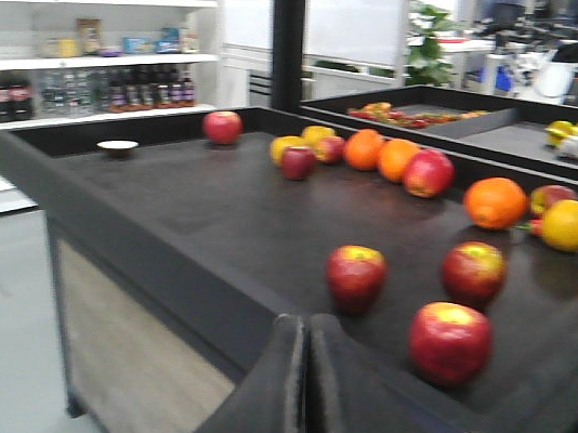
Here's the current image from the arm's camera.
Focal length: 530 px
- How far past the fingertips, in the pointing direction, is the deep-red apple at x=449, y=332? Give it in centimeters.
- about 33.1cm
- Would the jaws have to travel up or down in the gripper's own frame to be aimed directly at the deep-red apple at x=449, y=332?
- down
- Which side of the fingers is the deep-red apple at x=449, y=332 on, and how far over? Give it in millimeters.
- right 138mm
